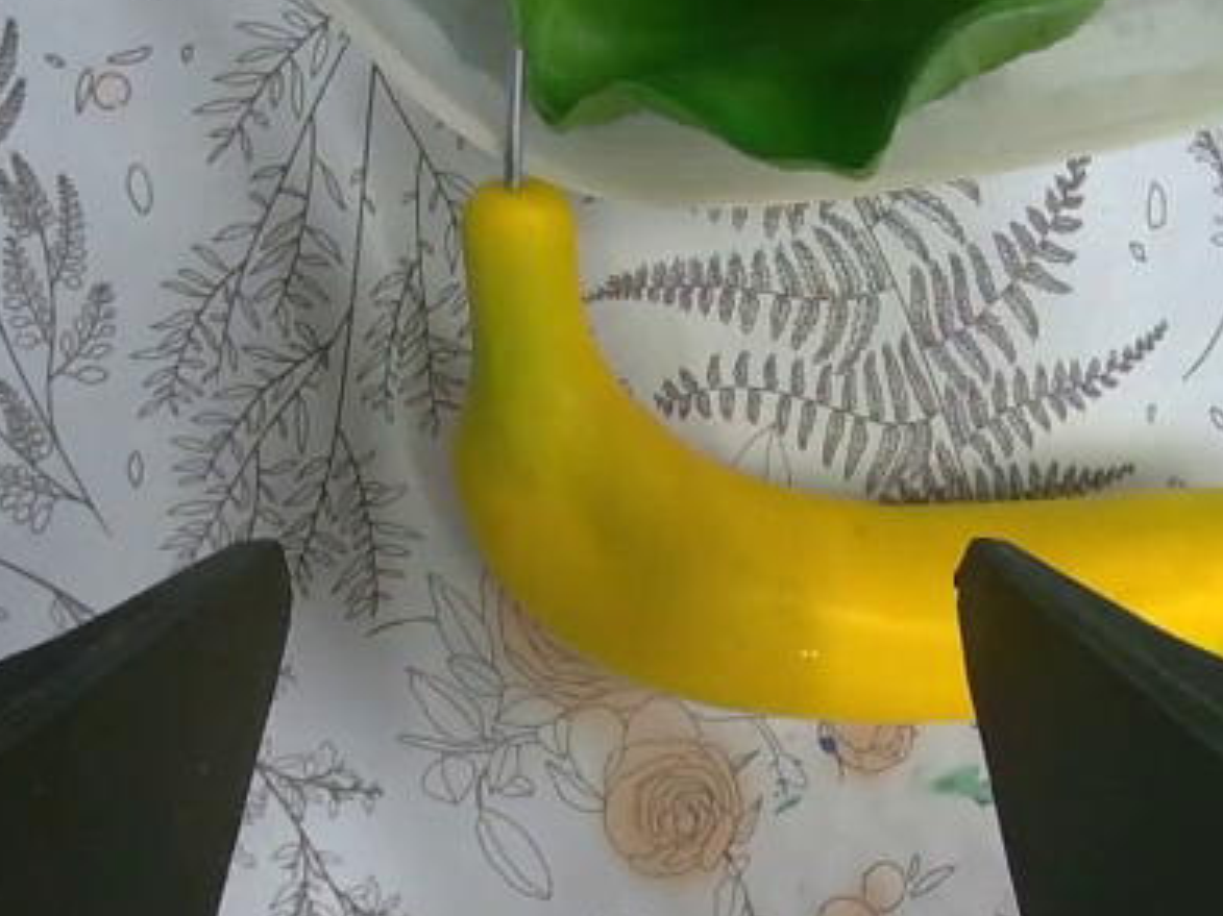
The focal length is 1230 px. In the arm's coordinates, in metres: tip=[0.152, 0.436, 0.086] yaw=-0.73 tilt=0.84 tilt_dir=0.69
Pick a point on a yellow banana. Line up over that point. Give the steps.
Yellow banana: pixel (714, 586)
Going straight down, the gripper lands at: (585, 533)
Gap right in the picture: about 0.019 m
Gap up in the picture: about -0.008 m
Picture right, in the arm's axes = (cos(yaw), sin(yaw)) = (cos(-0.73), sin(-0.73)) = (0.745, -0.667)
Picture up, in the arm's axes = (-sin(yaw), cos(yaw)) = (0.667, 0.745)
Move = gap right * picture right + gap up * picture up = 0.019 * (0.745, -0.667) + (-0.008) * (0.667, 0.745) = (0.009, -0.019) m
New position = tip + move = (0.152, 0.436) + (0.009, -0.019) = (0.161, 0.417) m
Length of the move = sqrt(0.009^2 + (-0.019)^2) = 0.021 m
Lined up before moving (within 0.02 m)? 0.021 >= 0.02, so no
